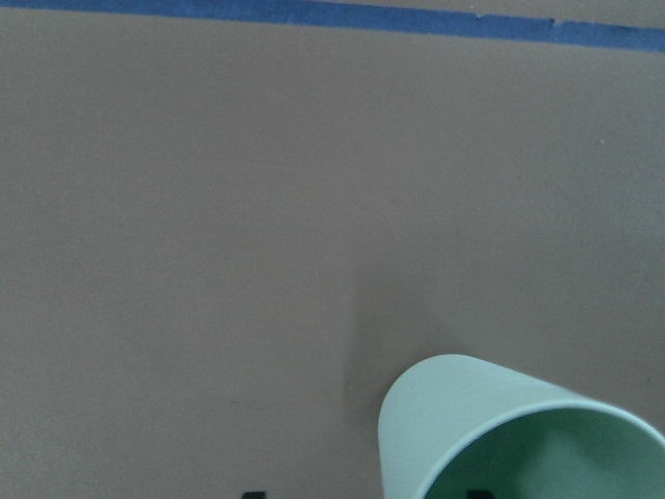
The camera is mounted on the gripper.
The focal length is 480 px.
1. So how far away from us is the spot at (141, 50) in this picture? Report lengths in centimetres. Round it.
19 cm
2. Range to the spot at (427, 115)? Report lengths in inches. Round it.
8 in
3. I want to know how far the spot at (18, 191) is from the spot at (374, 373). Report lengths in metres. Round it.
0.16 m
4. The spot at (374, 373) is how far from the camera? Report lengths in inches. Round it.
8 in
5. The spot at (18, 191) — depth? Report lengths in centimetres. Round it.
19 cm
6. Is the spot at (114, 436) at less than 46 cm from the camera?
yes
